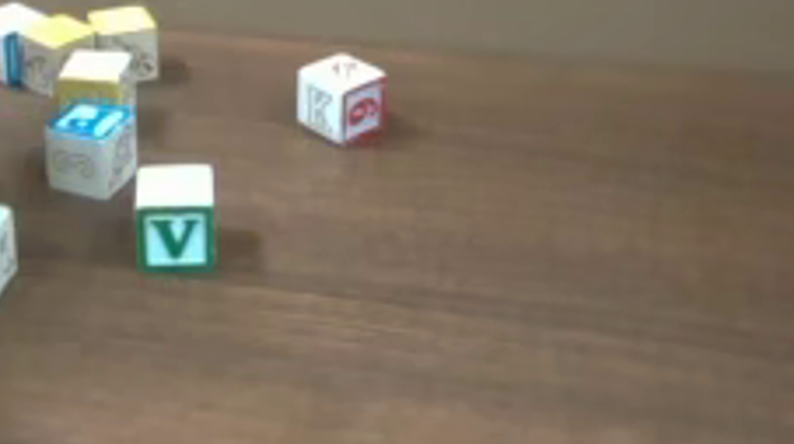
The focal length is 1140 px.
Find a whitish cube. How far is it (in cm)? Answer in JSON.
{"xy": [89, 131], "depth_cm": 48.3}
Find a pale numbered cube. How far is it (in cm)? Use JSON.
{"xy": [176, 215], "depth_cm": 43.3}
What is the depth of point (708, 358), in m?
0.399
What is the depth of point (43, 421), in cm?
36.5
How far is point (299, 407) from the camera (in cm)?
37.3
